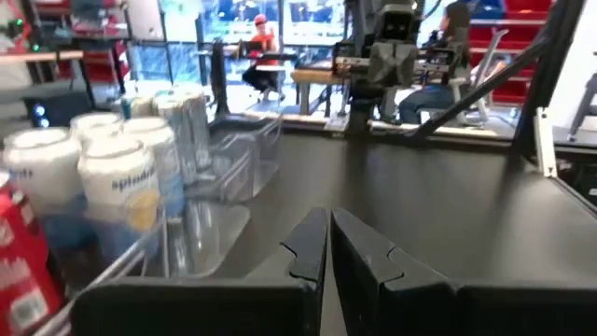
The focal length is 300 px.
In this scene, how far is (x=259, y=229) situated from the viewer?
0.384 meters

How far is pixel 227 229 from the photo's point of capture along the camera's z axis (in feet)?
1.259

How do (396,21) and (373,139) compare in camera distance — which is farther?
(373,139)

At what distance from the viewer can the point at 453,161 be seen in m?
0.582

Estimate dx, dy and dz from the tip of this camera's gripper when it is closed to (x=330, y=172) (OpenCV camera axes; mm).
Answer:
(41, -17, 427)

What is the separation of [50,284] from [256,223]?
214mm

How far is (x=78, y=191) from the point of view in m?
0.284

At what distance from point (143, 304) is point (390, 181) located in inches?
19.75

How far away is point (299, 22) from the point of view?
9.097 feet

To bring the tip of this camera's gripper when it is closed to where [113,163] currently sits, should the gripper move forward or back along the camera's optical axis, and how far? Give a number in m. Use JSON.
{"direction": "forward", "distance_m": 0.168}

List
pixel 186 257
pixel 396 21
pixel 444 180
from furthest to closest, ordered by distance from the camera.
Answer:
pixel 444 180 > pixel 396 21 > pixel 186 257

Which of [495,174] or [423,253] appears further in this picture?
[495,174]

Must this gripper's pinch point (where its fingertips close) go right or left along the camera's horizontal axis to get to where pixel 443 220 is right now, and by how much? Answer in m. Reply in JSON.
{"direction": "right", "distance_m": 0.179}

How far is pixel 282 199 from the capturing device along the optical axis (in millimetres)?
450

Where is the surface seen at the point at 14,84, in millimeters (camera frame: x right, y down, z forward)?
(-2730, -821, 2845)

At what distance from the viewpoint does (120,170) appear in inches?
10.74

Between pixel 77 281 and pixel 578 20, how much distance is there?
820 millimetres

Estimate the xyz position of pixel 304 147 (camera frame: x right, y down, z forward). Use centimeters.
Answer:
(0.6, -5.1, 64.7)

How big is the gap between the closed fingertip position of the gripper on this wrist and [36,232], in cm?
22.9

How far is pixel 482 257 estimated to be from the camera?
1.098 ft

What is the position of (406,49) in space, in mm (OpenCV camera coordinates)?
(149, -174, 429)

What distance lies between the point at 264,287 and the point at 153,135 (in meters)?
0.351

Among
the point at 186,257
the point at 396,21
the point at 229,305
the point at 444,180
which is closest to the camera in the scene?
the point at 229,305

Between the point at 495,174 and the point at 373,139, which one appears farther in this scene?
the point at 373,139

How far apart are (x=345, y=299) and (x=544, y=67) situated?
0.701 metres

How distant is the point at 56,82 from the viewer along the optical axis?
307.3cm

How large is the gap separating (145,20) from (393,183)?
369.6 cm
